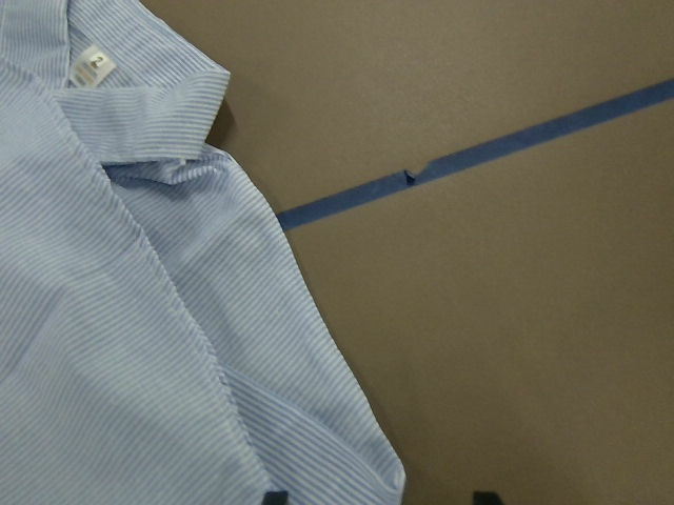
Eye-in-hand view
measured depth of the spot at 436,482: 18.8cm.
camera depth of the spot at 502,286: 20.9cm.
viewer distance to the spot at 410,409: 19.8cm.
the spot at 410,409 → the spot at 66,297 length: 14.7cm.
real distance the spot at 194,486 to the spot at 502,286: 14.4cm.
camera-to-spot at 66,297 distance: 19.7cm.
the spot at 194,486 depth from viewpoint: 17.2cm.
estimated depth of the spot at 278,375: 20.1cm.
